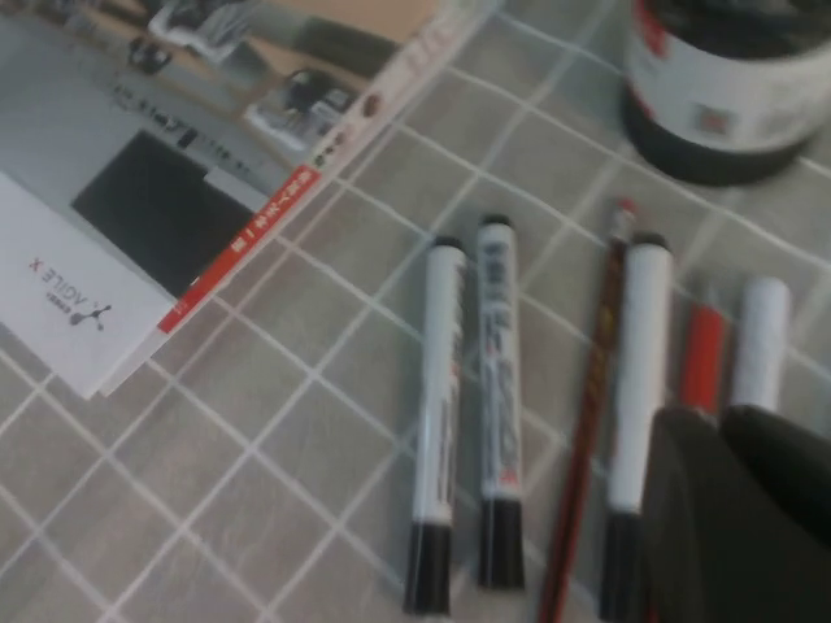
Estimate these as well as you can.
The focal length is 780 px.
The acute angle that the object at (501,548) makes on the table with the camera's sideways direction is 88 deg.
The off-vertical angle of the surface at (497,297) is 78 deg.
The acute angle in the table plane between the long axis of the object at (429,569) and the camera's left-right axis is 86 deg.
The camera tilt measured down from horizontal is 66 deg.
